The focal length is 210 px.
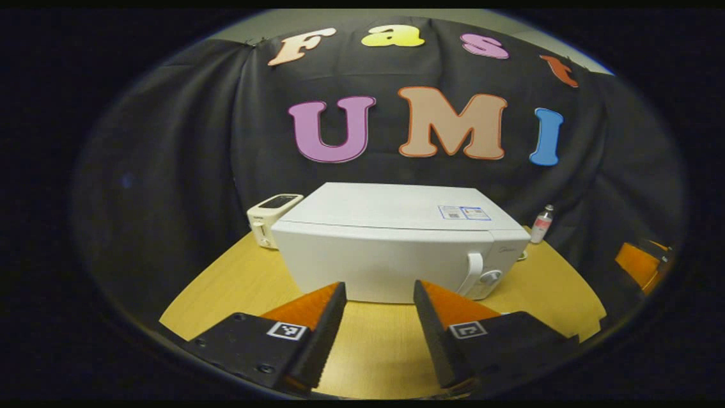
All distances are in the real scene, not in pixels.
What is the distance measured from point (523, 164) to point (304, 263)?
724mm

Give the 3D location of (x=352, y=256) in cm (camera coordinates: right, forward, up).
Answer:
(-1.6, 29.4, -8.8)

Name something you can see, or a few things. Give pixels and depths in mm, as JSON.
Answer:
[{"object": "wooden table", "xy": [378, 352], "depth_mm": 267}, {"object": "closed white microwave", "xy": [391, 243], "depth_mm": 271}]

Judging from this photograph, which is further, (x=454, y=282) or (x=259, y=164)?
(x=259, y=164)

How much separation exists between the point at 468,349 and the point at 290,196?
2.362 feet

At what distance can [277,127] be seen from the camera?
0.662 m

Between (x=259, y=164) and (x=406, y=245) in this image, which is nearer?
(x=406, y=245)

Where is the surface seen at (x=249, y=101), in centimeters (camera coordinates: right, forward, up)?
(-47.3, 64.1, 47.3)

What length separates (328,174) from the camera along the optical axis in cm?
69.4

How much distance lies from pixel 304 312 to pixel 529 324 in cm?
12.7

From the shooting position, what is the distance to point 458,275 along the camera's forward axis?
28.8cm

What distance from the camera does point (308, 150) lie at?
2.209 feet

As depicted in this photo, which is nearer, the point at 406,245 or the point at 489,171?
the point at 406,245

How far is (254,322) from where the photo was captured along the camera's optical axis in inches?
2.95

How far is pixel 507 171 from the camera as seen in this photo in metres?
0.560

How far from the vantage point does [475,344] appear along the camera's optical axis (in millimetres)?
58

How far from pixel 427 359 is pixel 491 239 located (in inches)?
10.39

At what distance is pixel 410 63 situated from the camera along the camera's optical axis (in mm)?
507
